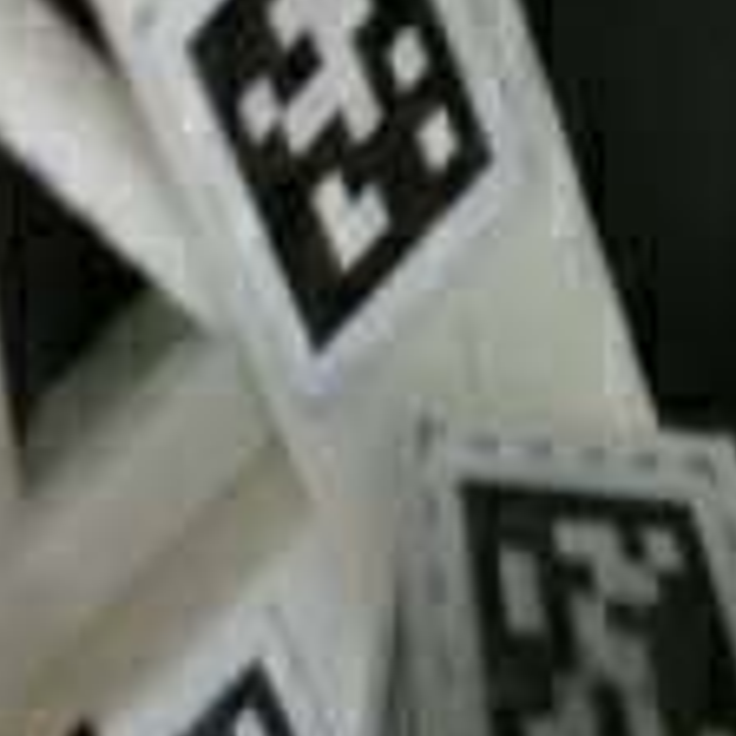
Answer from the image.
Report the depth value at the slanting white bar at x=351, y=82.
About 9.3 cm
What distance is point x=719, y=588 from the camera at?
About 8.1 cm
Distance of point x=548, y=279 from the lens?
About 9.6 cm
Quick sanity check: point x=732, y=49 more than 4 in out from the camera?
Yep
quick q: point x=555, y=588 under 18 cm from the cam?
Yep
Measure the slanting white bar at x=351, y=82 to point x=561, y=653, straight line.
About 3.5 cm
